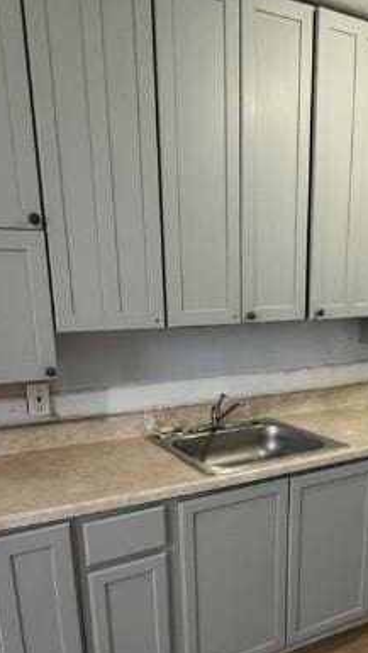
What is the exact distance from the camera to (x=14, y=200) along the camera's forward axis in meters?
1.66

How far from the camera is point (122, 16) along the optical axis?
179 cm

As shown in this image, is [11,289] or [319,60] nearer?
[11,289]

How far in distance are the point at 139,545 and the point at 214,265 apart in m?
1.02

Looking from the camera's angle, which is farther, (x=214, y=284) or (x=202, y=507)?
(x=214, y=284)

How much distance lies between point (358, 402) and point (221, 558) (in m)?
1.33

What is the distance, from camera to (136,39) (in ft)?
5.91

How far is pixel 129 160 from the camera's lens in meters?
1.80

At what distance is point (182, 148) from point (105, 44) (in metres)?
0.35

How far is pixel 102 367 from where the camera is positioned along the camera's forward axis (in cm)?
206

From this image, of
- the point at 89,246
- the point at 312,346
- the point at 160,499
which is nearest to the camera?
the point at 160,499

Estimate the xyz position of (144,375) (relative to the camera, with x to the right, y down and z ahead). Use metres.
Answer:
(-0.16, 0.23, 2.14)

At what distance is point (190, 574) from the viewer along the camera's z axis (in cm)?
154

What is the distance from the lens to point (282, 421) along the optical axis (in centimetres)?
224

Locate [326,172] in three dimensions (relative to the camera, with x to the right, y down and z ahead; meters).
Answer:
(0.56, -0.56, 2.13)

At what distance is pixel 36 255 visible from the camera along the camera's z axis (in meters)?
1.68

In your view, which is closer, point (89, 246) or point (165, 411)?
point (89, 246)

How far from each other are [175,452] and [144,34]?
132 centimetres

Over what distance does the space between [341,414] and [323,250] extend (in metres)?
0.78

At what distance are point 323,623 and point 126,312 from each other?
143 cm

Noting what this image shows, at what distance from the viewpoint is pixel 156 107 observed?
6.04 feet

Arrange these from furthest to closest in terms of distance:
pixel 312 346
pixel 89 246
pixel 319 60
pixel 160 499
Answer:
pixel 312 346
pixel 319 60
pixel 89 246
pixel 160 499

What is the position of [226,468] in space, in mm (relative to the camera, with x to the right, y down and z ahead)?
(145, 492, 1663)
